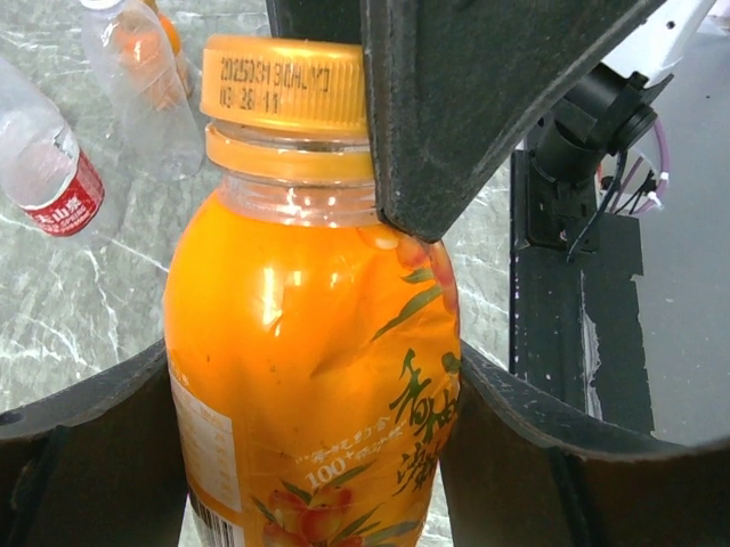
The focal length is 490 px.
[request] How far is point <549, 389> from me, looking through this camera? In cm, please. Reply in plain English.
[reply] Point <549, 389> is at a depth of 43 cm.
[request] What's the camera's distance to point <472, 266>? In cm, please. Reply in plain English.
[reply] Point <472, 266> appears at a camera distance of 48 cm.
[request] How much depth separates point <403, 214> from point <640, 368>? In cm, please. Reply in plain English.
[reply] Relative to the camera, point <640, 368> is deeper than point <403, 214> by 36 cm.
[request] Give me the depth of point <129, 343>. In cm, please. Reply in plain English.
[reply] The image puts point <129, 343> at a depth of 42 cm.
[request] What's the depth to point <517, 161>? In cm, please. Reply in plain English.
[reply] The image puts point <517, 161> at a depth of 53 cm.
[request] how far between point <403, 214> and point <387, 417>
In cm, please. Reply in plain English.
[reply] The distance from point <403, 214> to point <387, 417> is 4 cm.
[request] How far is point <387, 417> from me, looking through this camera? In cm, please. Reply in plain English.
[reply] The range from the camera to point <387, 417> is 9 cm.
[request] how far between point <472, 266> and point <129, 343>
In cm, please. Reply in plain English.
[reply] Between point <472, 266> and point <129, 343>, the distance is 32 cm.
